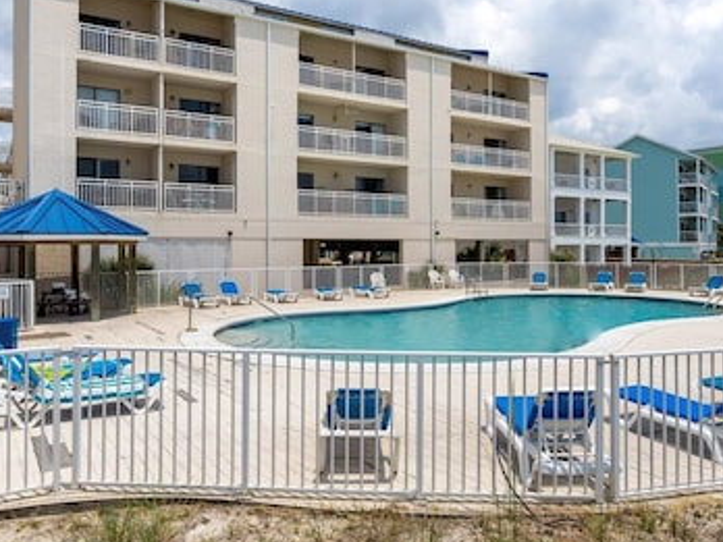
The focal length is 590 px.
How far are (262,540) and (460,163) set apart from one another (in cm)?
2706

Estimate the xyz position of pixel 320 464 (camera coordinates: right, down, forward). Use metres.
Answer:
(-0.39, 1.85, 5.86)

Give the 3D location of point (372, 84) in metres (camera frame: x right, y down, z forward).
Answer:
(0.54, -8.80, 27.15)

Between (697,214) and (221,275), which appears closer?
(221,275)

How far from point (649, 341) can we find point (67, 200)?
15410 millimetres

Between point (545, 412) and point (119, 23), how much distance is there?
22.8m

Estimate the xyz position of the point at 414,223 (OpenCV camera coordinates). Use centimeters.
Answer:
(255, -236, 2826)

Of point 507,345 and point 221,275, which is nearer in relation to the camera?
point 507,345

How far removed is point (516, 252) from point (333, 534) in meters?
29.1

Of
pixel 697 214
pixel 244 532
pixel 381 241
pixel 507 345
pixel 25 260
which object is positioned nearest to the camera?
pixel 244 532

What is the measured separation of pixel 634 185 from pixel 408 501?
59.5 metres

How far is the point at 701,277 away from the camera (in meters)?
23.9

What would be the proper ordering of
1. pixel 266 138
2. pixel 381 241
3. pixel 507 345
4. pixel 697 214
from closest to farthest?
pixel 507 345
pixel 266 138
pixel 381 241
pixel 697 214

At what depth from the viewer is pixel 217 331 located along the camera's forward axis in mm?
15599

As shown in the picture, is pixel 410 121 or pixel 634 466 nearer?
pixel 634 466

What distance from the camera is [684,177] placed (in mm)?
56573

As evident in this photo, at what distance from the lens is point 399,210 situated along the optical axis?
28.0 m

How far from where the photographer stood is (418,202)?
28351 mm

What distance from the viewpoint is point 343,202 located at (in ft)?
86.8

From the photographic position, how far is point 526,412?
5.70 meters

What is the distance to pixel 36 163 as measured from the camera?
19.7 metres

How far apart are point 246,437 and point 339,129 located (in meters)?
23.2

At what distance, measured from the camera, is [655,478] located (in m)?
5.73
